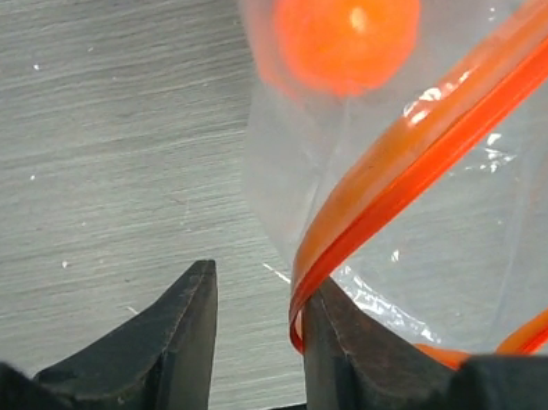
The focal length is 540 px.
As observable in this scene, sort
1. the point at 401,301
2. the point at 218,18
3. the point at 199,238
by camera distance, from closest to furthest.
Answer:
1. the point at 218,18
2. the point at 199,238
3. the point at 401,301

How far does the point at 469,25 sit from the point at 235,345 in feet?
0.919

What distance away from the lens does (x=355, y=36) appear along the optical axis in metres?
0.347

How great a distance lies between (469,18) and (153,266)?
0.893 feet

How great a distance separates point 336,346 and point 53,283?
34.7cm

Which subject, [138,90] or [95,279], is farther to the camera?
[95,279]

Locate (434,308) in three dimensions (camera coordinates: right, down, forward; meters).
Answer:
(0.123, 0.080, 0.419)

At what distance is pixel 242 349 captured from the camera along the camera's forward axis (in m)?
0.417

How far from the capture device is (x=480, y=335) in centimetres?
43.0

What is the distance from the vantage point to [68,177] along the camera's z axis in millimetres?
368

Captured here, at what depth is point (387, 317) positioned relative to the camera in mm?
419

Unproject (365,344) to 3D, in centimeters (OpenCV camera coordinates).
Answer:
(1.5, 2.3, 9.0)

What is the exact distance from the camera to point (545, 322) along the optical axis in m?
0.430

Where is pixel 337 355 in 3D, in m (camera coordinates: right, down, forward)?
(0.010, 0.023, 0.084)

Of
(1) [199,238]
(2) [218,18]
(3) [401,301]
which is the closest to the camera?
(2) [218,18]

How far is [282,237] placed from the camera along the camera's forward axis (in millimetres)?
392

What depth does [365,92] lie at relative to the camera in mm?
359

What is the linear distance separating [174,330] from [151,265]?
30.5cm

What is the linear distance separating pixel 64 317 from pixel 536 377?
0.409m

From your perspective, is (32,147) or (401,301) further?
(401,301)

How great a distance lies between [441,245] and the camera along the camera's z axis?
404 millimetres

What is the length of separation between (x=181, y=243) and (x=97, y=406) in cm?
34.8

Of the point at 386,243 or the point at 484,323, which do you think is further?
the point at 484,323
